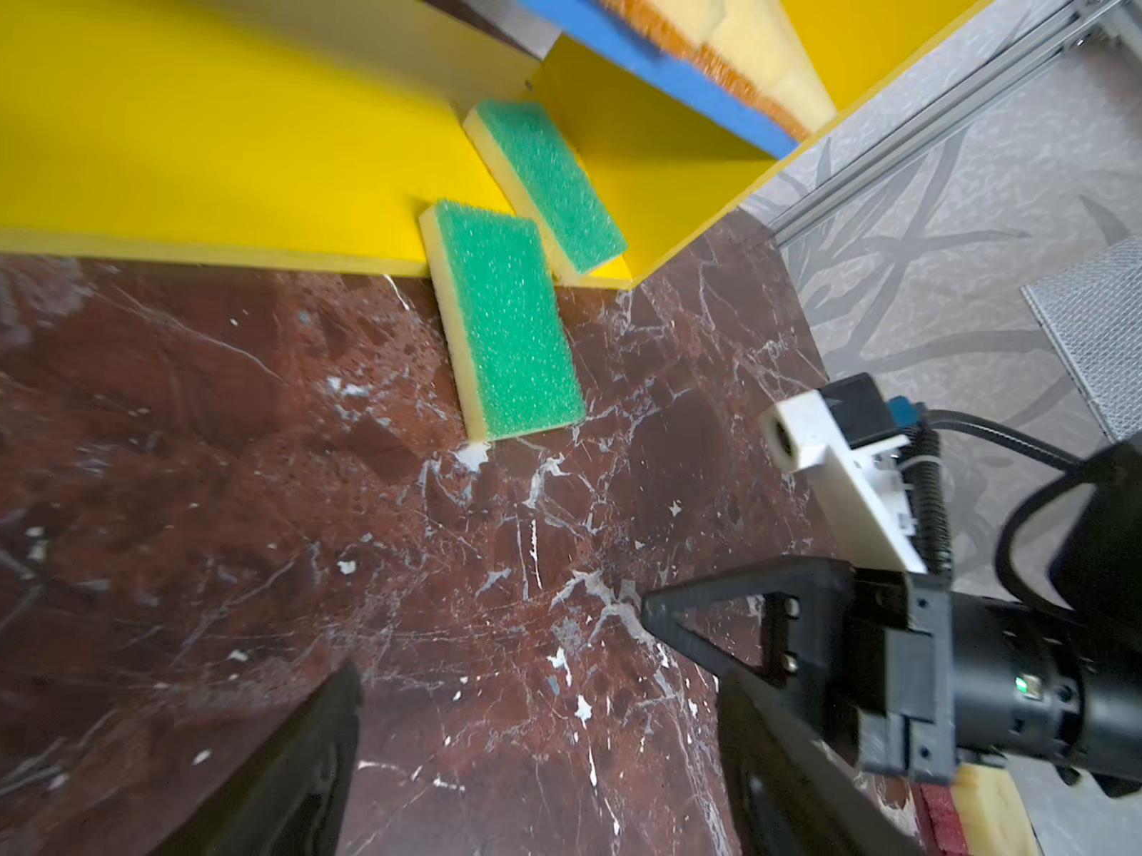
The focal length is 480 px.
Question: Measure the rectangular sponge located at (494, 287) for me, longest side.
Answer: ~0.115 m

